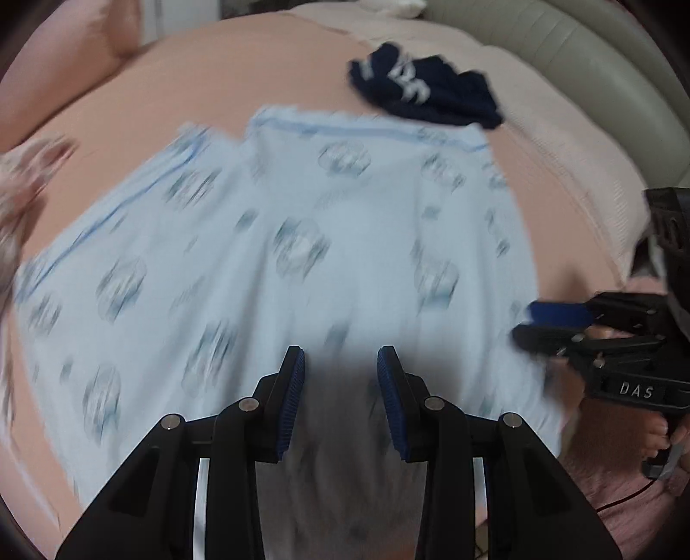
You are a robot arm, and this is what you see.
Out of the pink bed located at (181, 99) and the light blue patterned garment located at (301, 241), the one further from the camera is the pink bed.
The surface at (372, 65) is at a depth of 251 millimetres.
The z-distance from the camera to the surface at (484, 217) is 202 millimetres.
The image puts the surface at (250, 281) at a depth of 145 millimetres.
